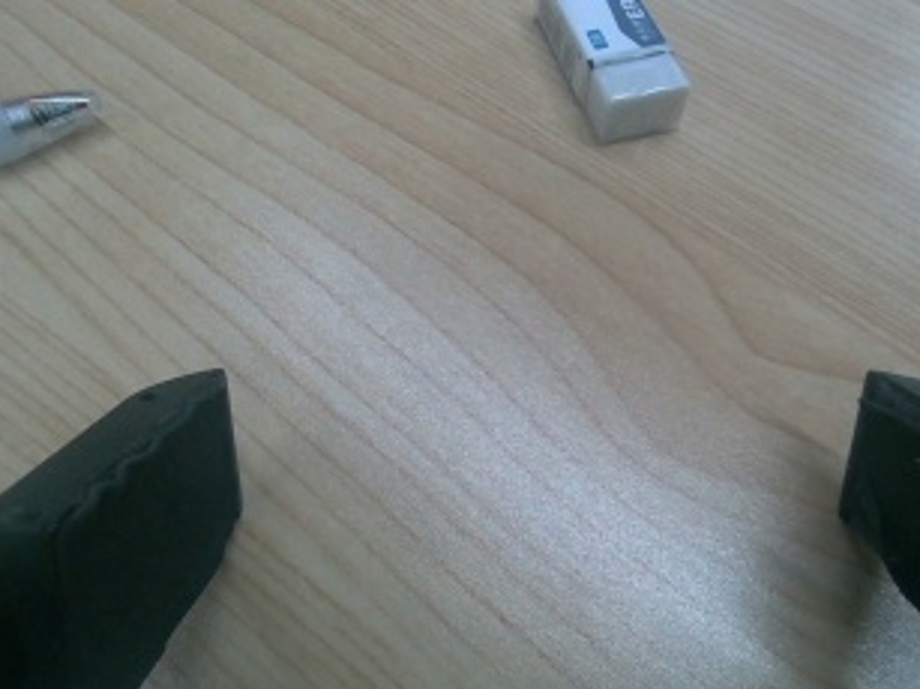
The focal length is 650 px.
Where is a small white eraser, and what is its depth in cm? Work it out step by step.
Position in the image: (630, 85)
Opposite edges: (571, 82), (665, 35)
Span in pixels = √((665 - 571)² + (82 - 35)²) = 105 px
Real span ≈ 2.0 cm
Depth = focal length · real span / span in pixels = 650 · 2.0 / 105 = 12.4 cm
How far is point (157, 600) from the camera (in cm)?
6.9
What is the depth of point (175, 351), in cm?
11.0
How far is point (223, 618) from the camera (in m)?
0.091
